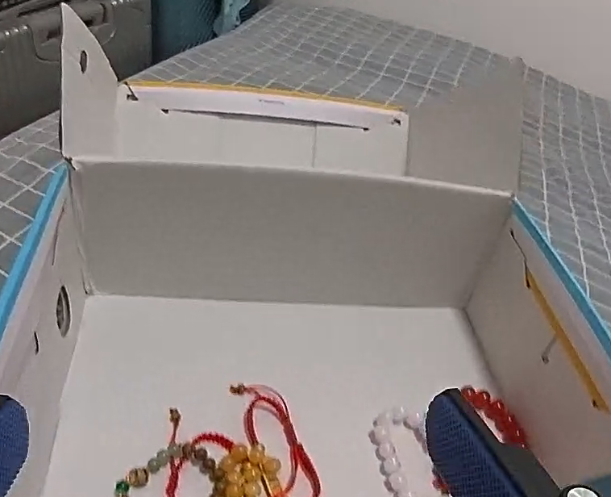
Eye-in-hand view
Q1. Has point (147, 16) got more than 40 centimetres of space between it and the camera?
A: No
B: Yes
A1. B: Yes

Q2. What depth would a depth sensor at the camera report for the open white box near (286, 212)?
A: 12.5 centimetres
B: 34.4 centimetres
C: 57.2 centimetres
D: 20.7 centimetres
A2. B: 34.4 centimetres

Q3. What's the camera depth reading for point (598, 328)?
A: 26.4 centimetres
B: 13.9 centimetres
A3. A: 26.4 centimetres

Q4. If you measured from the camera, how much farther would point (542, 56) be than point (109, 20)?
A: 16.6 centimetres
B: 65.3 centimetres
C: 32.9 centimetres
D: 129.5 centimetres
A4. C: 32.9 centimetres

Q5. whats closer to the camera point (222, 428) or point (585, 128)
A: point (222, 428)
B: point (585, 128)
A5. A: point (222, 428)

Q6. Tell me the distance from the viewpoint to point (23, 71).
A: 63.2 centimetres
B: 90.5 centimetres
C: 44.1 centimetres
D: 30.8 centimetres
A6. A: 63.2 centimetres

